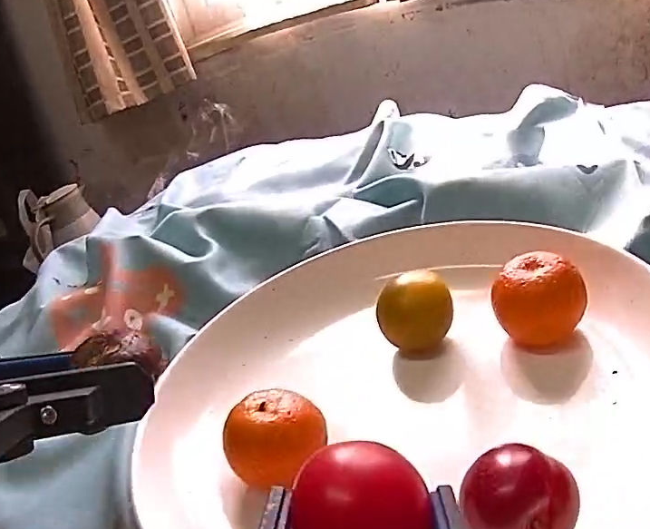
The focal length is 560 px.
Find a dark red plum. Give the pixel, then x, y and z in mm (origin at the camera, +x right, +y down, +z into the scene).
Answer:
(519,501), at (58, 69, 148)

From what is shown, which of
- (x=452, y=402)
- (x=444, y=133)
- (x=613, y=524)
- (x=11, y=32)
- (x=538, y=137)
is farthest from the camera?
(x=11, y=32)

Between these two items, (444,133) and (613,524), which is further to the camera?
(444,133)

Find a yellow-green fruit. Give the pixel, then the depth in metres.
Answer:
[414, 309], 0.264 metres

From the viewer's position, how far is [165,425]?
0.252m

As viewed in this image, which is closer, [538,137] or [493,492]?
[493,492]

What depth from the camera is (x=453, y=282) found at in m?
0.310

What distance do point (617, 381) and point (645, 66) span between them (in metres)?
0.877

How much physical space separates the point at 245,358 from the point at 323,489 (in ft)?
0.679

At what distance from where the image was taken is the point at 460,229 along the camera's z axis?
32.4 cm

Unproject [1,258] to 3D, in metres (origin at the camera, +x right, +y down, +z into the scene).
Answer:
(-1.045, -0.062, 1.593)

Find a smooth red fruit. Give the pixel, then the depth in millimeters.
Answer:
(363,511), 96 millimeters

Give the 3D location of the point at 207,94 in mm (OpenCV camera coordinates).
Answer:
(-279, -408, 1267)

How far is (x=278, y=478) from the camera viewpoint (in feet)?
0.692

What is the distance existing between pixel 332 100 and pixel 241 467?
103.5 centimetres

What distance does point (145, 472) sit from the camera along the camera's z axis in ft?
0.719

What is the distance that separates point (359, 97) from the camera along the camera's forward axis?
1.124 meters

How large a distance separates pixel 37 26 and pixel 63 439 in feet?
4.868

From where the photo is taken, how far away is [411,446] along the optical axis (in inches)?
8.80

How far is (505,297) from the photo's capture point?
0.248 metres
